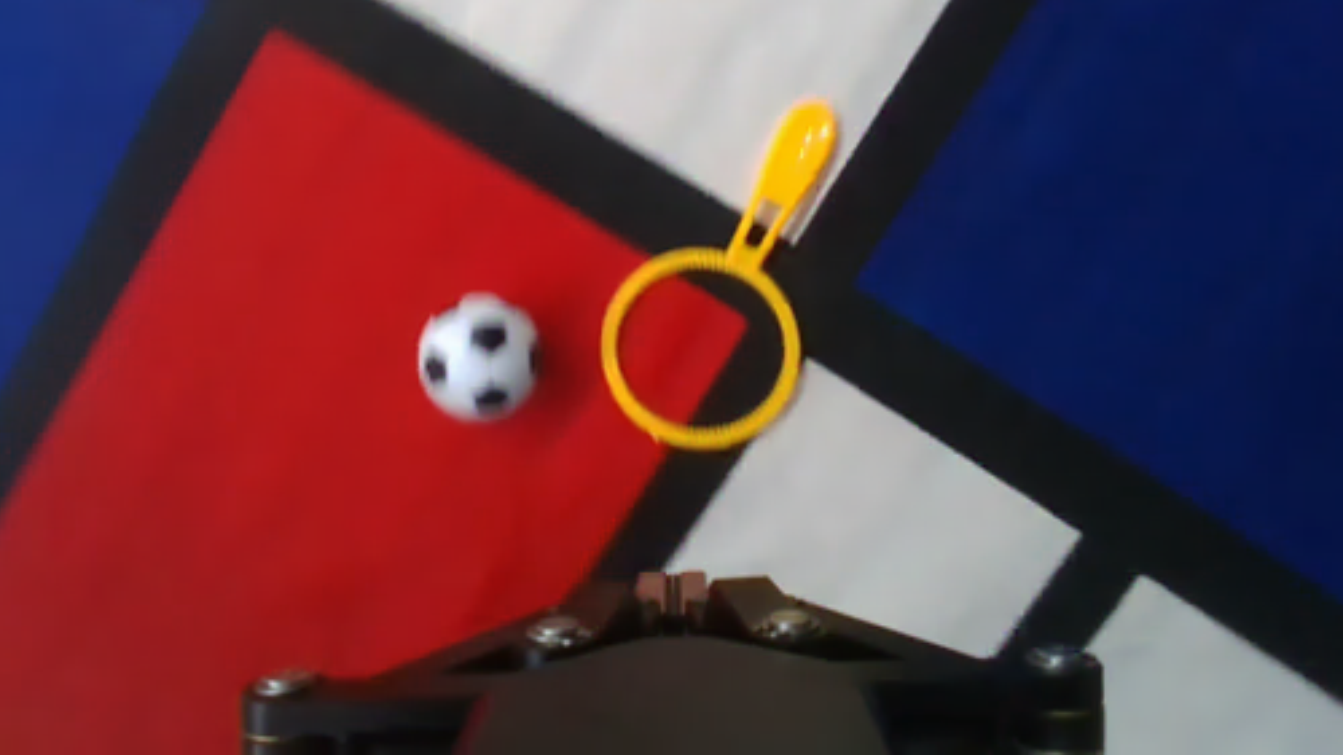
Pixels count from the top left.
How wide is the ball, so I know how far to open the claw? It's about 1.3 inches across.
What depth would a depth sensor at the camera report for the ball? 13.4 inches from the camera.
